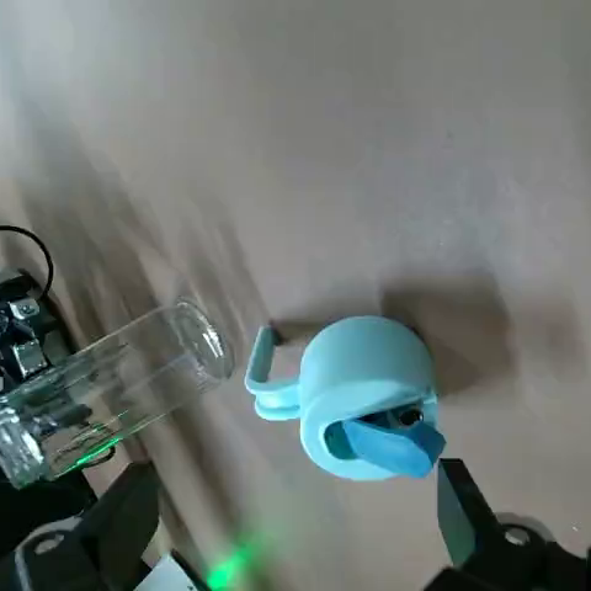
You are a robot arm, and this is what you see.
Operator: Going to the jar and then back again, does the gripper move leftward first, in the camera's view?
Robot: Yes
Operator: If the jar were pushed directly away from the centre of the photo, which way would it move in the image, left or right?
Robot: Left
